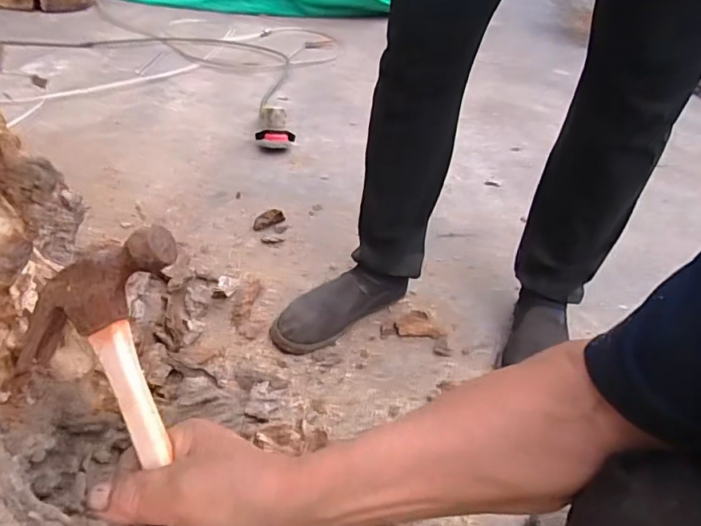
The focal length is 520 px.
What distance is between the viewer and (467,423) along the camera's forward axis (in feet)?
1.144

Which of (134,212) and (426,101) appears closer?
(426,101)

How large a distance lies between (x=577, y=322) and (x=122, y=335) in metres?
0.881

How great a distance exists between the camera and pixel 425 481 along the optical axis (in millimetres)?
336

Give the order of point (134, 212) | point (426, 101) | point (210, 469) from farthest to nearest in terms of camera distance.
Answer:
point (134, 212) > point (426, 101) > point (210, 469)

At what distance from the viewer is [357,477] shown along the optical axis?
0.330m

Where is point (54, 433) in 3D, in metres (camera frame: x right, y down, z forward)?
(-0.205, 0.118, 0.349)

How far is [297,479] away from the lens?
1.047ft

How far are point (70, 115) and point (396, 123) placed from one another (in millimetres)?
1108

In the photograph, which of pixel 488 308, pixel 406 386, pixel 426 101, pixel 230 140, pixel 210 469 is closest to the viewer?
pixel 210 469

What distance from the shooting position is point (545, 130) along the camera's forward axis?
68.82 inches

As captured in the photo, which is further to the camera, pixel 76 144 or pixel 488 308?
pixel 76 144

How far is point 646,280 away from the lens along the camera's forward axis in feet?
3.649

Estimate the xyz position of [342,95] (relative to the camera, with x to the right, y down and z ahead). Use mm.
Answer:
(-28, -582, 1786)

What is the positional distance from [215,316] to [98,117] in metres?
0.888

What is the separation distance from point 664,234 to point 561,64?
1.405 m

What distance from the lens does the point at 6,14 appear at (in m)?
2.095

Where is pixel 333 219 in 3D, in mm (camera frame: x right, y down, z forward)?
(-39, -96, 1147)

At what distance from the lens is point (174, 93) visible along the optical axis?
1626 millimetres

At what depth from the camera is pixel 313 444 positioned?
69.5 cm

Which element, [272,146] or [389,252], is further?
[272,146]

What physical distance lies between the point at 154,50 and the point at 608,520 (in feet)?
6.794

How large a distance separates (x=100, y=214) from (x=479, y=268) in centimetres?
79.8
